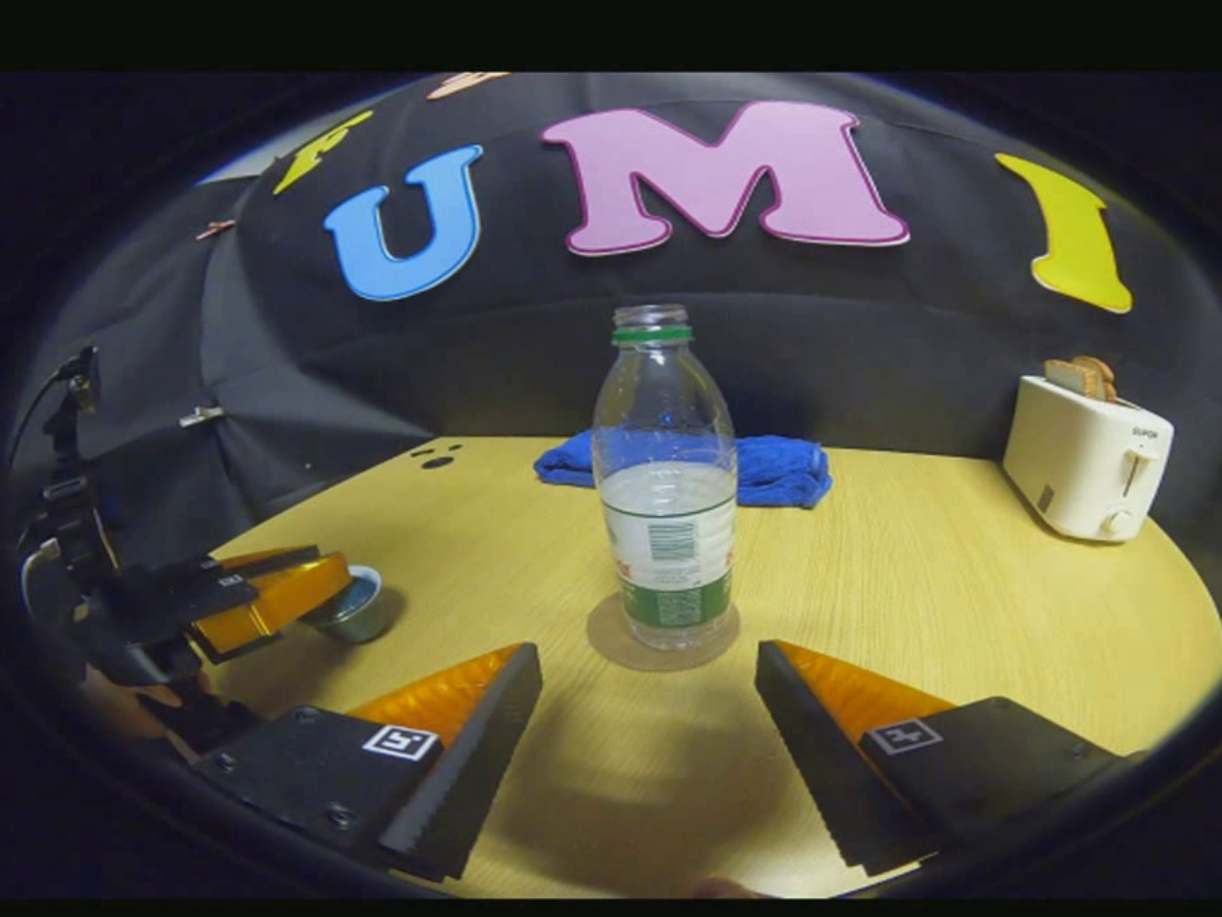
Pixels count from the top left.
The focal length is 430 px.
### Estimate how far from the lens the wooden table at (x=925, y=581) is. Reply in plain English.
In this image, the depth of the wooden table at (x=925, y=581) is roughly 28.2 cm.

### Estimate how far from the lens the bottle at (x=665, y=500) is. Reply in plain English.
In this image, the depth of the bottle at (x=665, y=500) is roughly 18.9 cm.

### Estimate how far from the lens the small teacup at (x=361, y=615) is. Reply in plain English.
In this image, the depth of the small teacup at (x=361, y=615) is roughly 25.8 cm.

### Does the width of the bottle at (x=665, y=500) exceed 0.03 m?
Yes.

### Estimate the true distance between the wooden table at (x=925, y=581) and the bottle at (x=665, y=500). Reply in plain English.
distance from the wooden table at (x=925, y=581) to the bottle at (x=665, y=500) is roughly 24.3 cm

